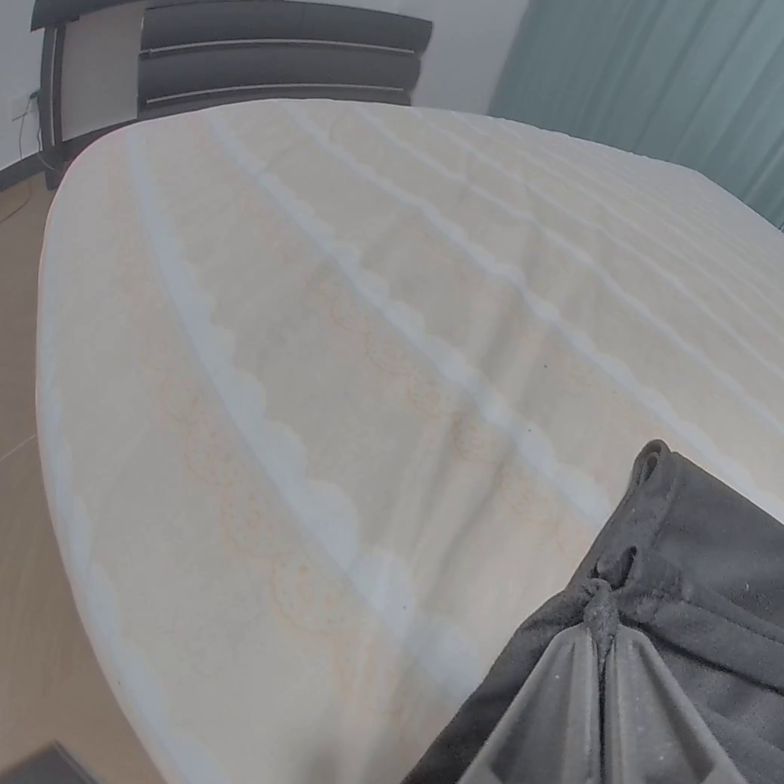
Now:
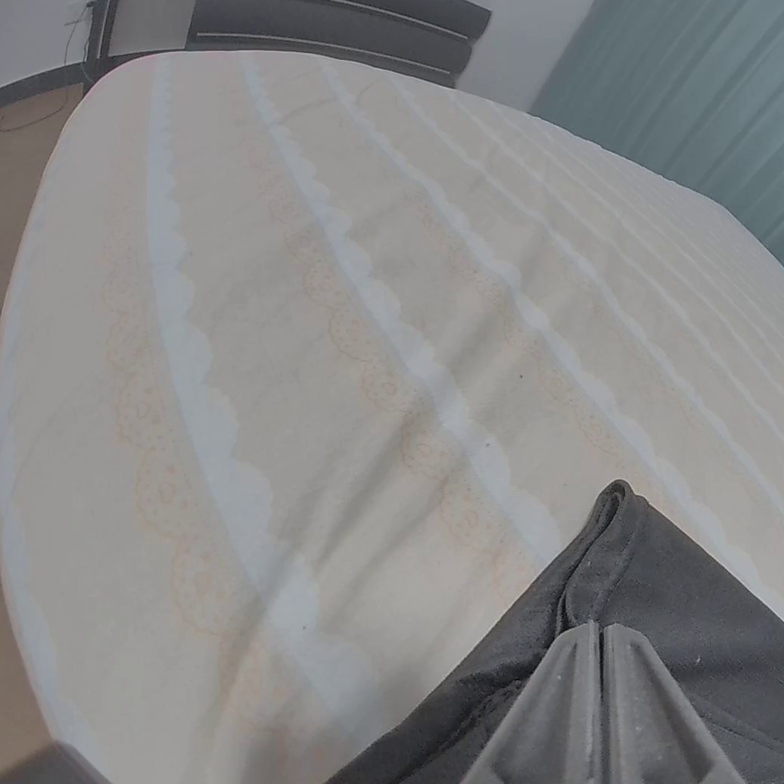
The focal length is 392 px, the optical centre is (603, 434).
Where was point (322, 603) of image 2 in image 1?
[414, 588]
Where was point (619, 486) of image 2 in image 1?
[654, 446]
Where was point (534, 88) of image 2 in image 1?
[489, 90]
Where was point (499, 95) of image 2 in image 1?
[458, 104]
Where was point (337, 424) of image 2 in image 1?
[394, 433]
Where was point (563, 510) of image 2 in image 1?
[607, 477]
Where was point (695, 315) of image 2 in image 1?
[691, 284]
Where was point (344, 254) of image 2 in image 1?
[362, 283]
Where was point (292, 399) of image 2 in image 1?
[349, 418]
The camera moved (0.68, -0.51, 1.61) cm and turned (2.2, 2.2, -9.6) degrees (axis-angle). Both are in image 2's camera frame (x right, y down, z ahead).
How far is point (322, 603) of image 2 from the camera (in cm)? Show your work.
Same point in image 1: (414, 588)
Lens distortion: too large to triangulate
Depth by eye ≈ 8.4 cm
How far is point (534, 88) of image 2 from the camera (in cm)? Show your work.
Same point in image 1: (489, 90)
Lens distortion: too large to triangulate
Depth by eye ≈ 170.9 cm
